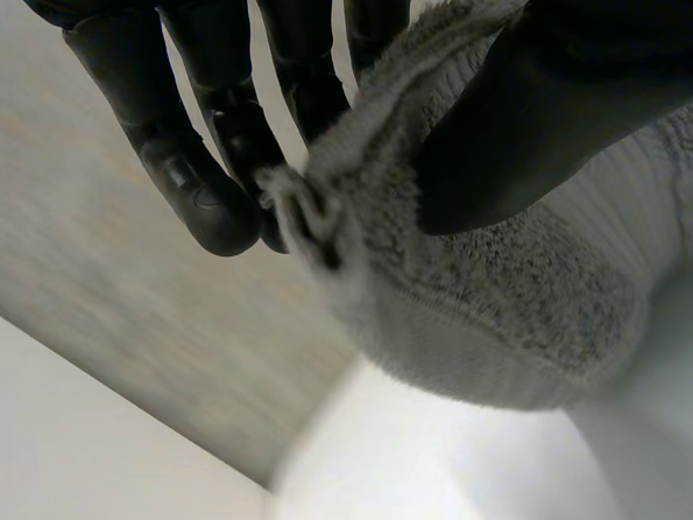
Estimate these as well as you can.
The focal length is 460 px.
**Question:** For this image, determine the depth of the spot at (231, 353). Answer in cm. Round it.
**Answer:** 68 cm.

**Question:** I'd like the distance from the camera to the spot at (114, 294). Answer in cm. Round it.
**Answer:** 65 cm.

**Question:** Along the viewing direction, how far away is the spot at (96, 408)? Answer in cm. Round it.
**Answer:** 61 cm.

**Question:** Distance of the spot at (49, 366) relative to the spot at (23, 222)? Answer in cm. Round it.
**Answer:** 20 cm.

**Question:** What's the range from the camera to the spot at (49, 366)? Answer in cm. Round it.
**Answer:** 62 cm.

**Question:** camera to the spot at (23, 222) distance pls
Answer in cm. Round it.
**Answer:** 63 cm.

**Question:** What's the distance from my viewpoint to the spot at (47, 142)? Answer in cm. Round it.
**Answer:** 63 cm.

